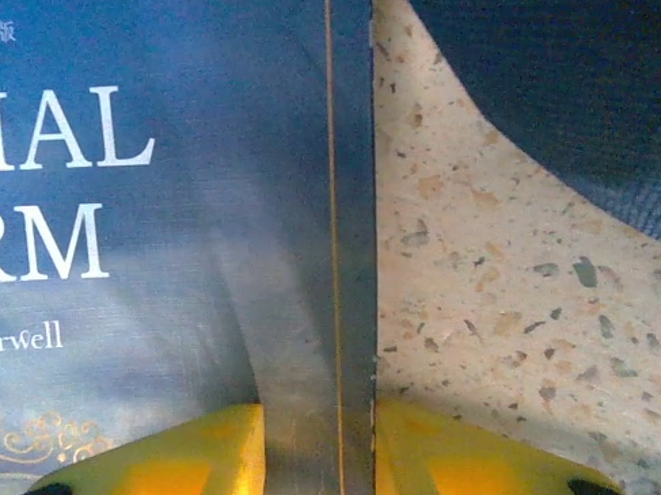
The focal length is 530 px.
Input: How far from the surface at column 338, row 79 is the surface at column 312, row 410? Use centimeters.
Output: 6 cm
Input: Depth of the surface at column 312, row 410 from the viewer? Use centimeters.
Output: 9 cm
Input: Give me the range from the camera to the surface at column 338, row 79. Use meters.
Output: 0.08 m
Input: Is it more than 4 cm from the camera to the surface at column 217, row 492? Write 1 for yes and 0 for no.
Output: 1
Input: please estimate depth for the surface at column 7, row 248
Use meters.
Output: 0.09 m
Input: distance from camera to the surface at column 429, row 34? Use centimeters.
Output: 8 cm
